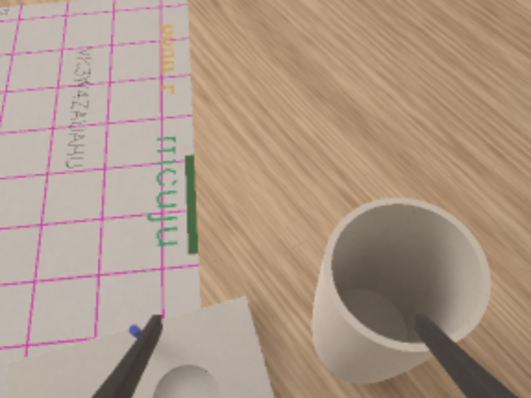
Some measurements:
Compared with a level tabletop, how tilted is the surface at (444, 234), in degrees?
90°.
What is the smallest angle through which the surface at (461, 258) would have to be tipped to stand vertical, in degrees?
0°.
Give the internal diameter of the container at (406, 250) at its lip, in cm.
5.4 cm.
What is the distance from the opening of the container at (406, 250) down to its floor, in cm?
9.4 cm.
